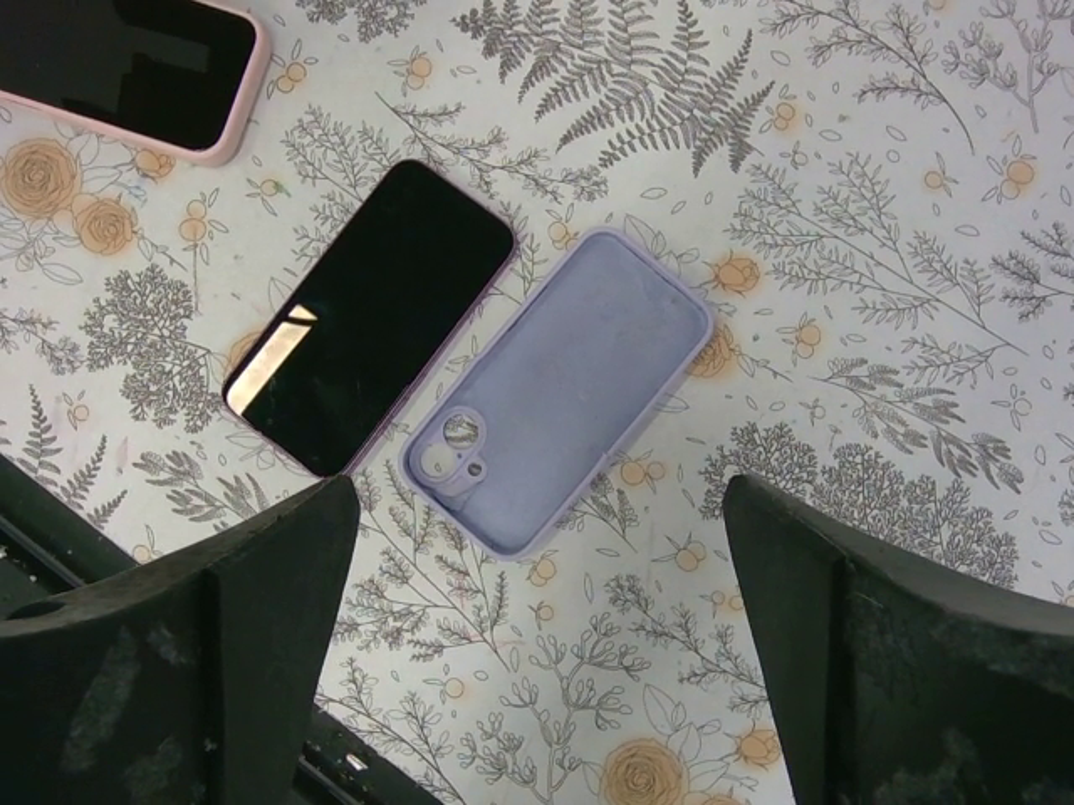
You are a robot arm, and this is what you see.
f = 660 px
What size is the phone located at (381, 302) along its longest edge?
Options: 10.1 centimeters | 14.4 centimeters | 28.9 centimeters | 20.4 centimeters
14.4 centimeters
What's the end-to-end length of the lilac silicone case located at (591, 353)?
Options: 31.3 centimeters | 15.3 centimeters
15.3 centimeters
Estimate how far the pink case located at (222, 151) lies from the phone located at (381, 302) in the physical scene.
Options: 2.9 centimeters | 10.7 centimeters | 1.5 centimeters | 5.6 centimeters
10.7 centimeters
Tell me how wide the lilac silicone case located at (591, 353) is.
Options: 13.3 centimeters | 7.6 centimeters | 40.1 centimeters | 23.1 centimeters
7.6 centimeters
To pick up the phone located at (381, 302), how wide is it across?
Options: 4.0 centimeters | 20.8 centimeters | 12.0 centimeters | 7.0 centimeters
7.0 centimeters
Distance of the pink case located at (222, 151) from the lens?
Options: 44.4 centimeters | 31.0 centimeters | 21.6 centimeters
31.0 centimeters
